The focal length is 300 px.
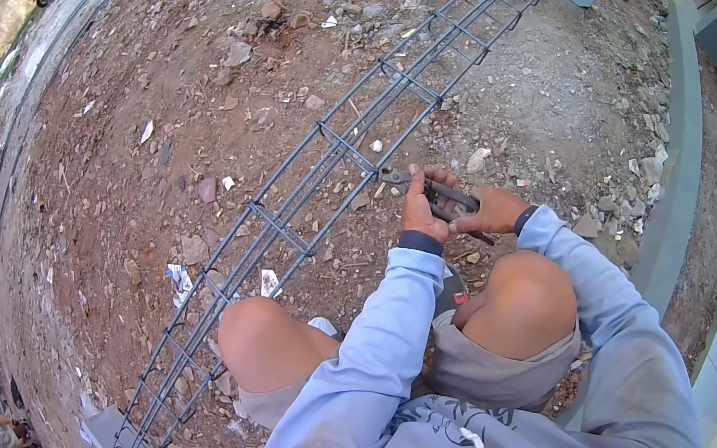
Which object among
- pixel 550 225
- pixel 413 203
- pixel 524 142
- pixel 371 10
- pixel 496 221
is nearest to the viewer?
pixel 550 225

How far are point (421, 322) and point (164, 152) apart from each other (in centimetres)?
82.1

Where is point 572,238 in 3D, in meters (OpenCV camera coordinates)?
(0.263, 0.019, 0.297)

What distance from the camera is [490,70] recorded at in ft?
2.176

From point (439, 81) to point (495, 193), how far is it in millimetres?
434

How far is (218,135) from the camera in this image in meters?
0.717

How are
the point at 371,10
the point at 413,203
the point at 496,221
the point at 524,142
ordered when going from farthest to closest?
the point at 371,10 → the point at 524,142 → the point at 413,203 → the point at 496,221

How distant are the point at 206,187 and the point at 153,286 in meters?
0.338

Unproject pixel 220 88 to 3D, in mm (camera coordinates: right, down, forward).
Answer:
(-410, -392, 738)

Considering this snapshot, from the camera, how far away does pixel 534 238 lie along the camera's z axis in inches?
13.06

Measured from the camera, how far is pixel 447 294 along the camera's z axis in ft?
1.947

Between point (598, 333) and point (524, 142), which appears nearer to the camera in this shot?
point (598, 333)

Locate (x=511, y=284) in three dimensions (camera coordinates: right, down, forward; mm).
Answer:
(145, 59, 254)

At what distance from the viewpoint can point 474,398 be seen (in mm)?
316

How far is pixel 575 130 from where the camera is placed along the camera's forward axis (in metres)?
0.619

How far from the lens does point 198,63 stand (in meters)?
0.749

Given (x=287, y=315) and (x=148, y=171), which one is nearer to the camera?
(x=287, y=315)

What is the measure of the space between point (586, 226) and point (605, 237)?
0.272 ft

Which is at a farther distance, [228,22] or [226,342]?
[228,22]

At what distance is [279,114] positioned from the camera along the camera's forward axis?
716mm

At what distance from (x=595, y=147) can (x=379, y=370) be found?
0.802m

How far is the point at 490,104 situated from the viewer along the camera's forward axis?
26.02 inches

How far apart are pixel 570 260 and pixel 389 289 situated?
231 millimetres
